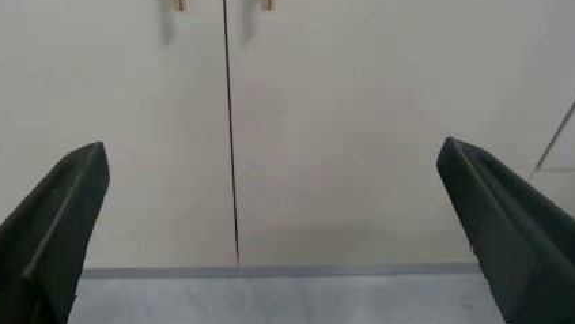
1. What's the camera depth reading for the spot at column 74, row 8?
Approximately 16.1 in.
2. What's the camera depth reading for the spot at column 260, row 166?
Approximately 22.5 in.
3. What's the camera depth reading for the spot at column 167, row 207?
Approximately 23.9 in.
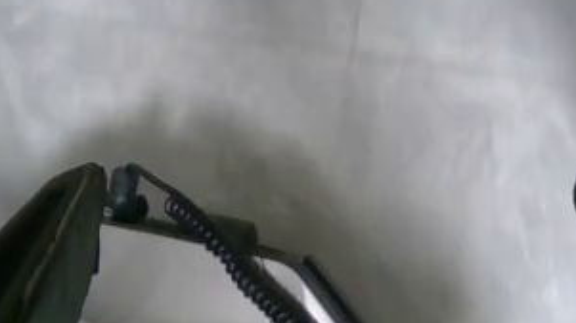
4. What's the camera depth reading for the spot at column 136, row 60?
Approximately 31.7 in.
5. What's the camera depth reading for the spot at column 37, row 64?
Approximately 33.0 in.
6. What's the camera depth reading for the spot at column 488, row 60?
Approximately 27.9 in.
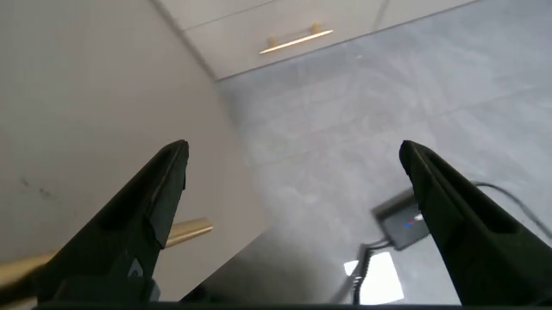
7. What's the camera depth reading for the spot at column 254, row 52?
Approximately 25.3 in.
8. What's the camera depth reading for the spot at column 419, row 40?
Approximately 31.7 in.
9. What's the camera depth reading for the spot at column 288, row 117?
Approximately 30.9 in.
